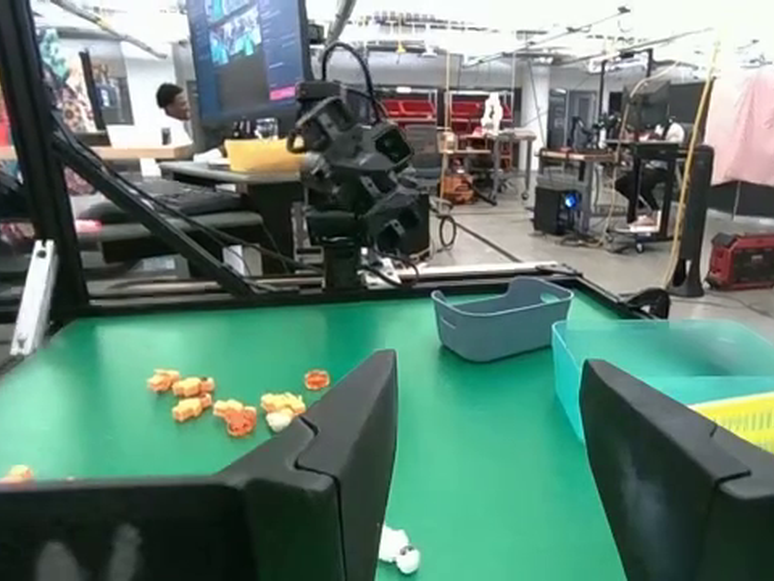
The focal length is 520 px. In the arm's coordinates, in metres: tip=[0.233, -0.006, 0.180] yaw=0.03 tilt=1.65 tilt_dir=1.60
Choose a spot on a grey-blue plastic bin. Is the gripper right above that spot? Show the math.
Grey-blue plastic bin: at (495, 328)
Going straight down, the gripper lands: below the image
Error right in the image ≈ 0.043 m
Error up in the image ≈ 0.416 m
Image right, in the arm's axes = (cos(yaw), sin(yaw)) = (cos(0.03), sin(0.03)) = (1.000, 0.030)
Image up, in the arm's axes = (-sin(yaw), cos(yaw)) = (-0.030, 1.000)
Move = error right · image right + error up · image up = 0.043 · (1.000, 0.030) + 0.416 · (-0.030, 1.000) = (0.031, 0.417) m
Target = tip + move = (0.233, -0.006) + (0.031, 0.417) = (0.264, 0.411) m
Distance to move = √(0.031² + 0.417²) = 0.418 m
Lined up (within 0.02 m)? 0.418 ≥ 0.02, so no
